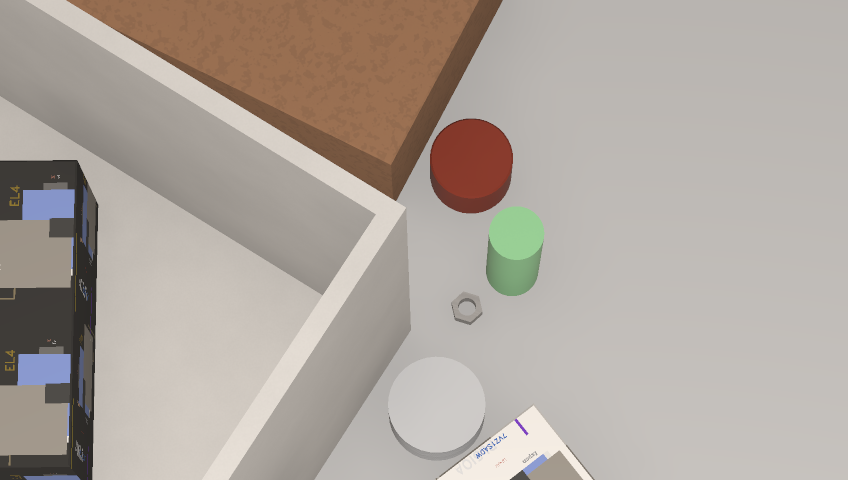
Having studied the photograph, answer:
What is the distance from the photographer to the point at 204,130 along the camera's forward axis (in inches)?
42.11

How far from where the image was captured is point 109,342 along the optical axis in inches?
48.63

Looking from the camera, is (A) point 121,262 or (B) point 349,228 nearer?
(B) point 349,228

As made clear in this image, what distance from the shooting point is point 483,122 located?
123.3cm

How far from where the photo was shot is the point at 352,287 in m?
1.018

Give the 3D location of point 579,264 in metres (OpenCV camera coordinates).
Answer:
(0.072, 0.011, 1.246)

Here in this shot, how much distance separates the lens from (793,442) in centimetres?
122.6

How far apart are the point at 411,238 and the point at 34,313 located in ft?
0.616

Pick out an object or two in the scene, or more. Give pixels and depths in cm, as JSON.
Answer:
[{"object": "cylinder", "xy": [436, 408], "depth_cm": 120.8}]

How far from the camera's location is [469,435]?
120.5 centimetres

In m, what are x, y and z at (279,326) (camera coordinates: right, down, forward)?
(-0.066, 0.040, 1.237)

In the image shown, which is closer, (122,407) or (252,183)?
(252,183)

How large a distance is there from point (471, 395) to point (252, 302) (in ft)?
0.368

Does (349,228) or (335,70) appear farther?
(335,70)

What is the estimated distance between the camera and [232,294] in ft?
4.070

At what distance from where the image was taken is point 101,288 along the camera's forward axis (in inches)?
48.87

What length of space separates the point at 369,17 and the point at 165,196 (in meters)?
0.133

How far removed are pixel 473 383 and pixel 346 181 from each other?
0.685 feet
